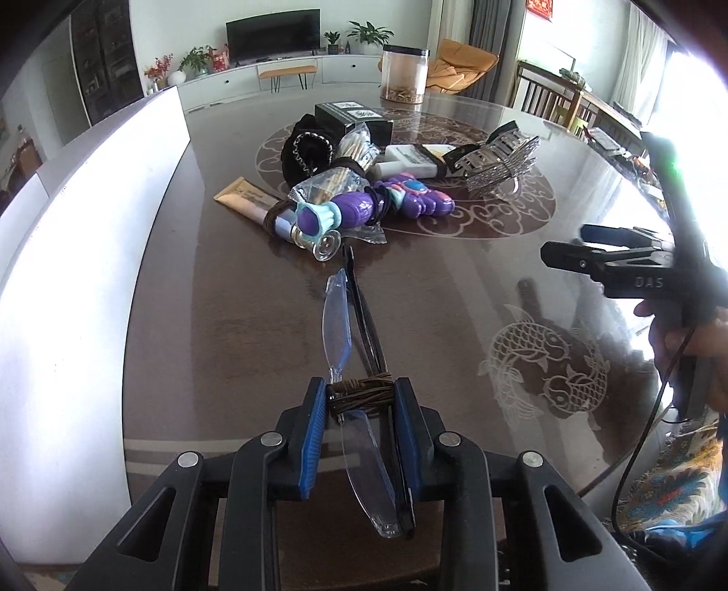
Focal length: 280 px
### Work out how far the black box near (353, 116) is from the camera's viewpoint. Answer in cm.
25.4 cm.

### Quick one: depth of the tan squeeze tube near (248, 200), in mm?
201 mm.

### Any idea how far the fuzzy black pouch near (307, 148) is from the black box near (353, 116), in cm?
12.9 cm.

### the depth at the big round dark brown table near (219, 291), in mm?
167 mm.

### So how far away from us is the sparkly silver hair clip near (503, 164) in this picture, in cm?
19.3 cm.

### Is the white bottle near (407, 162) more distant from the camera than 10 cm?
Yes.

